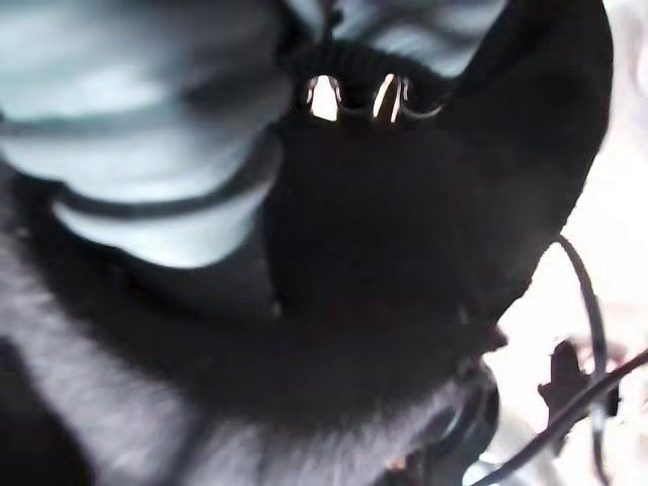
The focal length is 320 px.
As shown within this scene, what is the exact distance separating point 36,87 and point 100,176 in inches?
0.80

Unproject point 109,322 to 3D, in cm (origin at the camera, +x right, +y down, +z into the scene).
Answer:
(-5.2, 1.7, 8.4)

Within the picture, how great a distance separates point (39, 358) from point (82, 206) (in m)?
0.046

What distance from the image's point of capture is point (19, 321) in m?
0.091

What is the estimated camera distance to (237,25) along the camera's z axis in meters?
0.065

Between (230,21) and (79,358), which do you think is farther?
(79,358)

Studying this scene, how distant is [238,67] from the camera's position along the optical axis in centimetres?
7.2

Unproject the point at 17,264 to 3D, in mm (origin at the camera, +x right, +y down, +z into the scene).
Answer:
(-79, 2, 87)

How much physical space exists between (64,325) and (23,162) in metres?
0.043

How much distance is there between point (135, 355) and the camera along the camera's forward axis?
9.0 cm

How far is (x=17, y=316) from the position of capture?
0.090 meters

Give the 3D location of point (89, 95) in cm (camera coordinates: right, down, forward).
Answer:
(-4.4, -3.2, 6.4)

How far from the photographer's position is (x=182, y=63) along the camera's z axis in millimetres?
65

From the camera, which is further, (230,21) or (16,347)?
(16,347)

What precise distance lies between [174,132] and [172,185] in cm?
1.4

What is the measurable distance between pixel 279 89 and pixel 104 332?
0.079 meters

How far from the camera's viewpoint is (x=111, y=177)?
77 millimetres

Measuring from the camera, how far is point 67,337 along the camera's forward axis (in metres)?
0.092

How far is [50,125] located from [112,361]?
0.061 m

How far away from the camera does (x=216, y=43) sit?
67 mm
